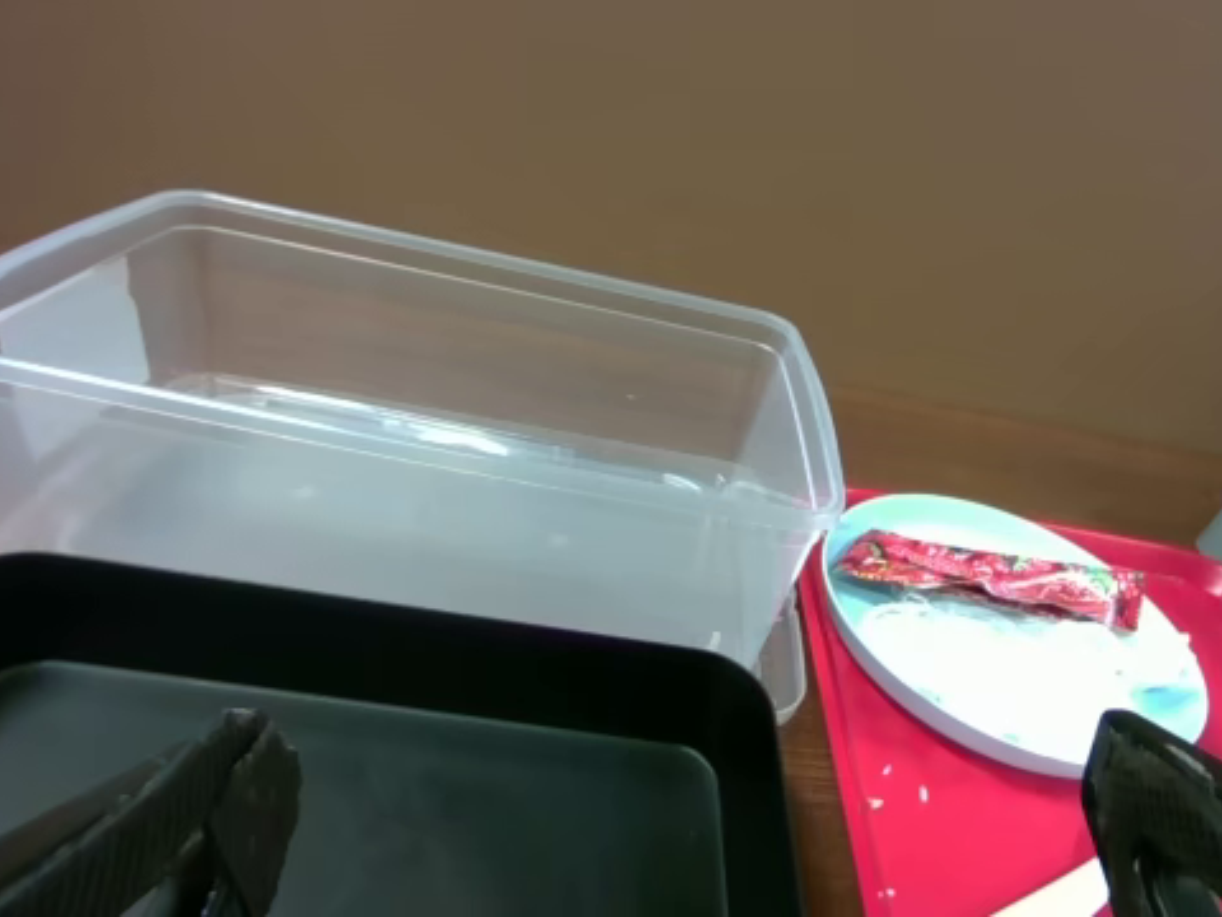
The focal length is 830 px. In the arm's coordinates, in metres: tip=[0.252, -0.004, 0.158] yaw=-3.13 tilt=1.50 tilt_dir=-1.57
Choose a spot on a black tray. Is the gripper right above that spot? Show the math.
Black tray: pixel (540, 762)
Spot straight below the gripper: below the picture
Gap right in the picture ~ -0.015 m
Gap up in the picture ~ 0.131 m
Picture right, in the arm's axes = (cos(yaw), sin(yaw)) = (cos(-3.13), sin(-3.13)) = (-1.000, -0.012)
Picture up, in the arm's axes = (-sin(yaw), cos(yaw)) = (0.012, -1.000)
Move = gap right * picture right + gap up * picture up = -0.015 * (-1.000, -0.012) + 0.131 * (0.012, -1.000) = (0.017, -0.131) m
New position = tip + move = (0.252, -0.004) + (0.017, -0.131) = (0.269, -0.135) m
Length of the move = sqrt(0.017**2 + (-0.131)**2) = 0.132 m
Lined up (within 0.02 m)? 0.132 >= 0.02, so no
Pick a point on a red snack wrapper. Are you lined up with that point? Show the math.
Red snack wrapper: pixel (1027, 584)
Spot straight below the gripper: below the picture
Gap right in the picture ~ 0.191 m
Gap up in the picture ~ 0.241 m
Picture right, in the arm's axes = (cos(yaw), sin(yaw)) = (cos(-3.13), sin(-3.13)) = (-1.000, -0.012)
Picture up, in the arm's axes = (-sin(yaw), cos(yaw)) = (0.012, -1.000)
Move = gap right * picture right + gap up * picture up = 0.191 * (-1.000, -0.012) + 0.241 * (0.012, -1.000) = (-0.188, -0.243) m
New position = tip + move = (0.252, -0.004) + (-0.188, -0.243) = (0.064, -0.247) m
Length of the move = sqrt((-0.188)**2 + (-0.243)**2) = 0.307 m
Lined up (within 0.02 m)? 0.307 >= 0.02, so no
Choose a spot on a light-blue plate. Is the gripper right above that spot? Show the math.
Light-blue plate: pixel (971, 711)
Spot straight below the gripper: below the picture
Gap right in the picture ~ 0.161 m
Gap up in the picture ~ 0.188 m
Picture right, in the arm's axes = (cos(yaw), sin(yaw)) = (cos(-3.13), sin(-3.13)) = (-1.000, -0.012)
Picture up, in the arm's axes = (-sin(yaw), cos(yaw)) = (0.012, -1.000)
Move = gap right * picture right + gap up * picture up = 0.161 * (-1.000, -0.012) + 0.188 * (0.012, -1.000) = (-0.159, -0.190) m
New position = tip + move = (0.252, -0.004) + (-0.159, -0.190) = (0.093, -0.194) m
Length of the move = sqrt((-0.159)**2 + (-0.190)**2) = 0.248 m
Lined up (within 0.02 m)? 0.248 >= 0.02, so no
